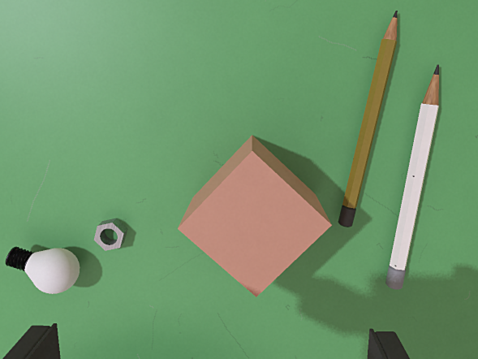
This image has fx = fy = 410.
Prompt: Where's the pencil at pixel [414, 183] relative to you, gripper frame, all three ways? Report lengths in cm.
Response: right: 10 centimeters, then up: 2 centimeters, then forward: 12 centimeters

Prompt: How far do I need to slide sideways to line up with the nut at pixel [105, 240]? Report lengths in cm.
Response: left: 8 centimeters

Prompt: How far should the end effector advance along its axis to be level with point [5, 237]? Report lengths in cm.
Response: approximately 12 centimeters

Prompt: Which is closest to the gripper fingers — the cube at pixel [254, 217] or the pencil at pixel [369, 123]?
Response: the cube

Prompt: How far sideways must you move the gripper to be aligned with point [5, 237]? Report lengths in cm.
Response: left: 14 centimeters

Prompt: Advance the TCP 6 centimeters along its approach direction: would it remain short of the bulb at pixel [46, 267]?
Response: yes

